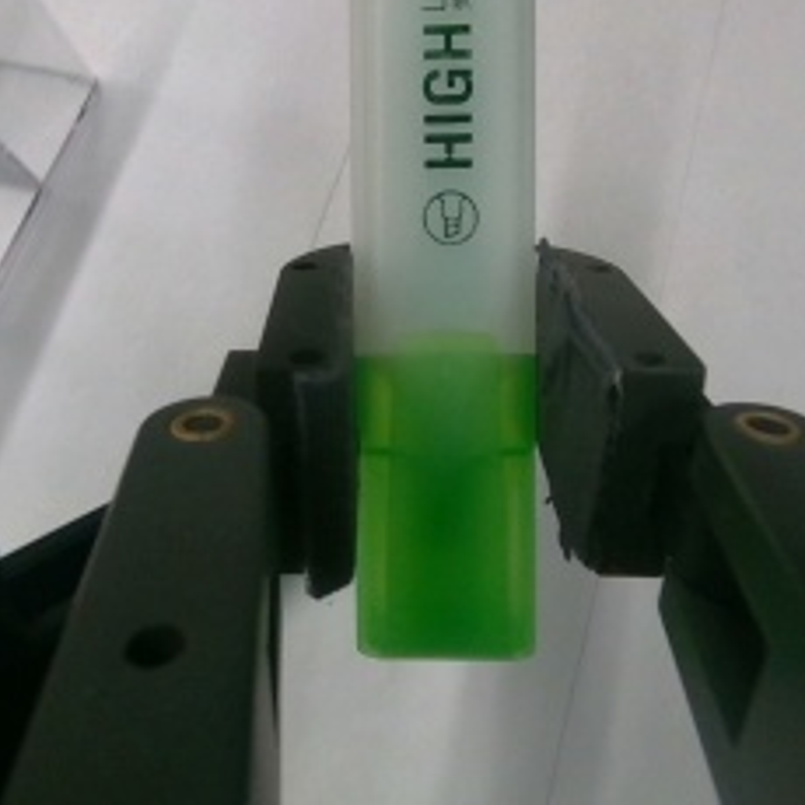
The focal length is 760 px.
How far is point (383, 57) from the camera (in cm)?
9.1
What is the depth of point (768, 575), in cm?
6.4
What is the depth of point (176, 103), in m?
0.233
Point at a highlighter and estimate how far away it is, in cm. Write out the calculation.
Position in the image: (439, 15)
Edges: (358, 313), (530, 313)
Apparent span = 530 - 358 = 172 px
Physical span ≈ 2.1 cm
Distance = focal length · physical span / apparent span = 760 · 2.1 / 172 = 9.3 cm
